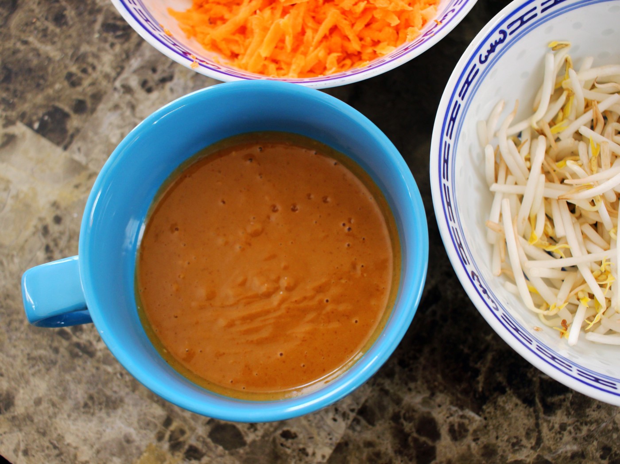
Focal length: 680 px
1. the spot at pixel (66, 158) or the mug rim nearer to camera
The mug rim
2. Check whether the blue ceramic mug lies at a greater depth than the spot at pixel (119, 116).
No
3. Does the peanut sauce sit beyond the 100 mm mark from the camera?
Yes
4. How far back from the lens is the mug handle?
About 214 mm
